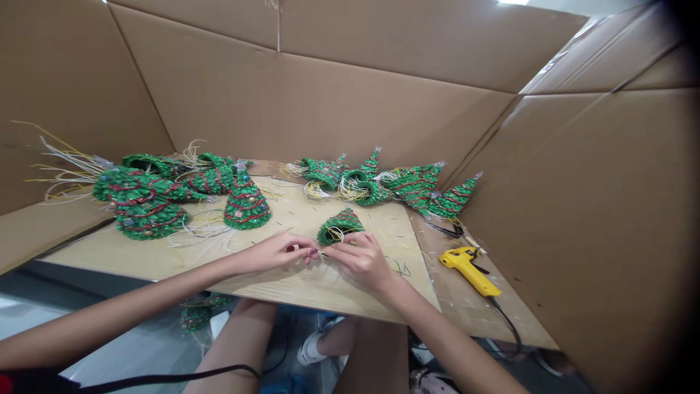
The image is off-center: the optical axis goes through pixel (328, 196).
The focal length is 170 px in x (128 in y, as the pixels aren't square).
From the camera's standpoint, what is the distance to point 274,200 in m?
0.50

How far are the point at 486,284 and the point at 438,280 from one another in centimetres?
8.2

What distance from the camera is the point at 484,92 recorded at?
511 millimetres

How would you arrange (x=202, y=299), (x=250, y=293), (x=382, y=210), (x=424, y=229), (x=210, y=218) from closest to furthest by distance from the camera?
(x=250, y=293), (x=210, y=218), (x=424, y=229), (x=382, y=210), (x=202, y=299)

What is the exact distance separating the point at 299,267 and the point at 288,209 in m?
0.21

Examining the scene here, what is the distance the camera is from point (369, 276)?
243mm

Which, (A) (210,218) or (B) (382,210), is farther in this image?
(B) (382,210)

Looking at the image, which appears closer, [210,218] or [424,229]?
[210,218]

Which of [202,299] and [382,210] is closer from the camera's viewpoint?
[382,210]

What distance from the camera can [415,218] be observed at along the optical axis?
0.54 m

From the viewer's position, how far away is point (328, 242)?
363mm

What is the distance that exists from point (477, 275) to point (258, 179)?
65.2 centimetres

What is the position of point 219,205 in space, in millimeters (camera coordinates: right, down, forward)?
(-275, 29, 436)

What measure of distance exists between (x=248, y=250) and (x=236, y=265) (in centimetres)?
2.6

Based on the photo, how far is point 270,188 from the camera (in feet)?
1.78

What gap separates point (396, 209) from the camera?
1.865 ft

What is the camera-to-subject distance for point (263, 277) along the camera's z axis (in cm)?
30.3

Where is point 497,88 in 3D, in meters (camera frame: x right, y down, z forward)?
(0.481, -0.412, 0.495)

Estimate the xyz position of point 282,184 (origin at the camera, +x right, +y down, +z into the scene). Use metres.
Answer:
(-0.152, -0.056, 0.572)

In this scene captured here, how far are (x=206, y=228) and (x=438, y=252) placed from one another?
53.8 cm

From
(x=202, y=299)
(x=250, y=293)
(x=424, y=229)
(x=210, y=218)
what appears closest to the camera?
(x=250, y=293)

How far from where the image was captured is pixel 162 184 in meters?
0.39

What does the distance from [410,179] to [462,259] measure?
0.999 feet
